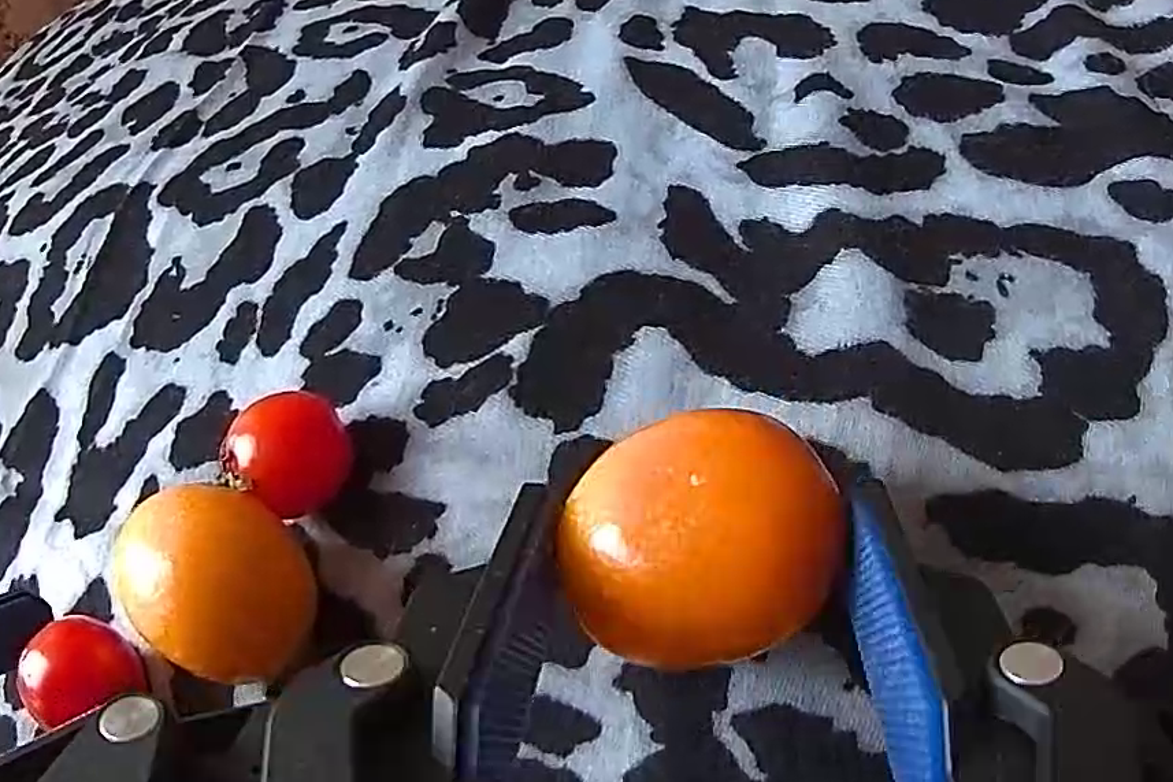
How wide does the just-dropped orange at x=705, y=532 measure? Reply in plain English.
The just-dropped orange at x=705, y=532 is roughly 39 millimeters across.
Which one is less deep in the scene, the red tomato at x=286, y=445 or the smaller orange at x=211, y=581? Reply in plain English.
For the red tomato at x=286, y=445 versus the smaller orange at x=211, y=581, closer to the camera is the smaller orange.
